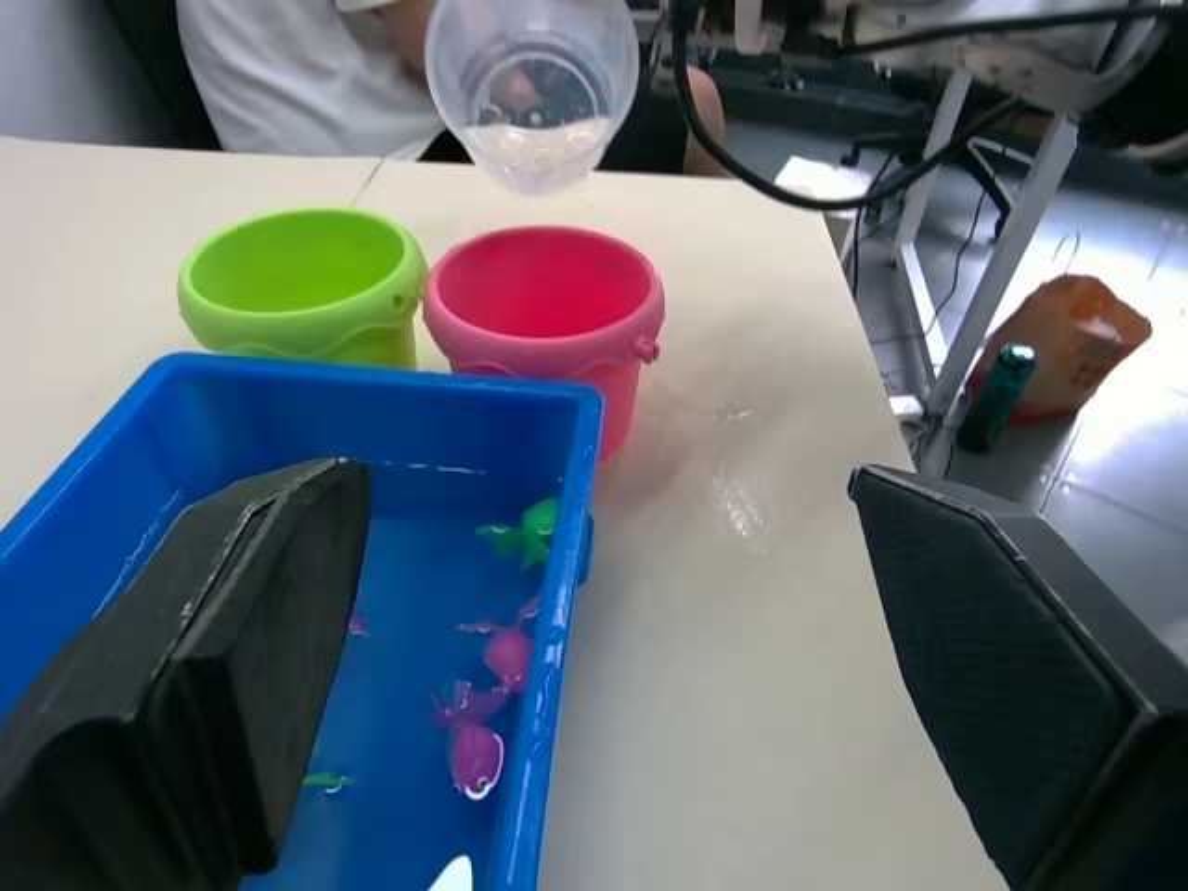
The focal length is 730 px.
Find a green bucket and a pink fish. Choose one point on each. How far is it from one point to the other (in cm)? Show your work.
Green bucket: at (257, 273), depth ≈ 39.9 cm
Pink fish: at (476, 747), depth ≈ 25.7 cm
Gap across the image ≈ 24.6 cm
Depth gap = 39.9 − 25.7 = 14.2 cm
Total distance = √(gap across the image² + depth gap²) = √(24.6² + 14.2²) = 28.4 cm
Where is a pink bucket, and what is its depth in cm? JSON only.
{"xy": [522, 320], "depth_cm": 41.4}
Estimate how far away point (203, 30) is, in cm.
88.1
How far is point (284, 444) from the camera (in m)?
0.347
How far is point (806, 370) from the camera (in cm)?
47.5
